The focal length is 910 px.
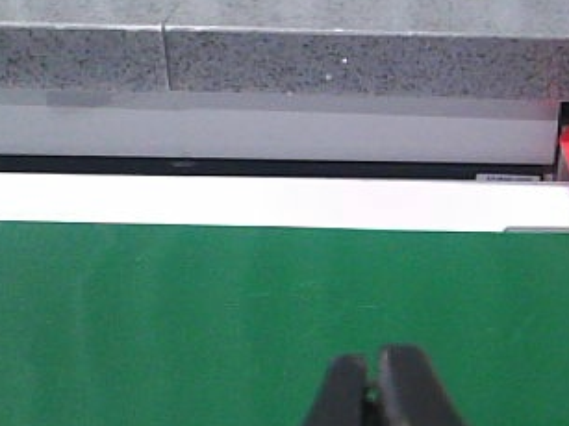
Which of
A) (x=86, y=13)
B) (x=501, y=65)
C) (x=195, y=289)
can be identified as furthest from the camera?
(x=86, y=13)

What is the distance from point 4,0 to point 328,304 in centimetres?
33.0

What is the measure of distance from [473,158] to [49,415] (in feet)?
1.100

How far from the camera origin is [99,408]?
280 millimetres

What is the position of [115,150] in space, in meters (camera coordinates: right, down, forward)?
(-0.102, -0.038, 0.565)

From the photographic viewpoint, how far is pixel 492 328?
303 mm

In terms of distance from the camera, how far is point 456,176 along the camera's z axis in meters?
0.551

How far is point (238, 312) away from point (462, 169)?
27.0cm

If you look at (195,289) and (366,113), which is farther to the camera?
(366,113)

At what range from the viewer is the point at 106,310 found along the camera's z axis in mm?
322

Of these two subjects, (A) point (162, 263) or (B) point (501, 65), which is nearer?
(A) point (162, 263)

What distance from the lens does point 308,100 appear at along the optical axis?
529 mm

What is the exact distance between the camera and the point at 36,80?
1.732ft

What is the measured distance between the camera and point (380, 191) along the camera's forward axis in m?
0.535

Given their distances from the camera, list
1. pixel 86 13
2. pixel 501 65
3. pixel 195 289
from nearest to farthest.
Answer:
1. pixel 195 289
2. pixel 501 65
3. pixel 86 13

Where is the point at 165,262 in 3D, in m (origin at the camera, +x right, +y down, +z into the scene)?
(-0.044, 0.018, 0.345)

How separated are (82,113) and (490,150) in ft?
0.798

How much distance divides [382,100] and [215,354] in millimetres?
263

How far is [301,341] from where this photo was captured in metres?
0.302

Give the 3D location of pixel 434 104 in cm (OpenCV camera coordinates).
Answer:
(8.7, -6.3, 52.1)

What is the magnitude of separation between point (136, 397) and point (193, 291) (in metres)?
0.054

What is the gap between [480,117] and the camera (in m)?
0.524

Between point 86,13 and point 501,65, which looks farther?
point 86,13
